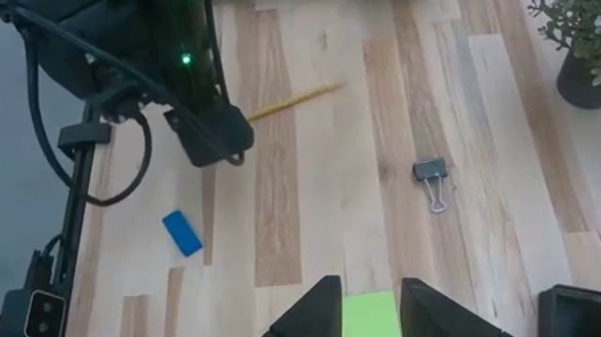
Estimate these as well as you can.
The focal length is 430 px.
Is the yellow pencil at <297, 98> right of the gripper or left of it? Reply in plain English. Easy: left.
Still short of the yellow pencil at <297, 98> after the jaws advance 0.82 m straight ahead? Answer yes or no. no
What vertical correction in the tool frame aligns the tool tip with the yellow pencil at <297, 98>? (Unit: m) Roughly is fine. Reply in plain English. About 0.01 m up.
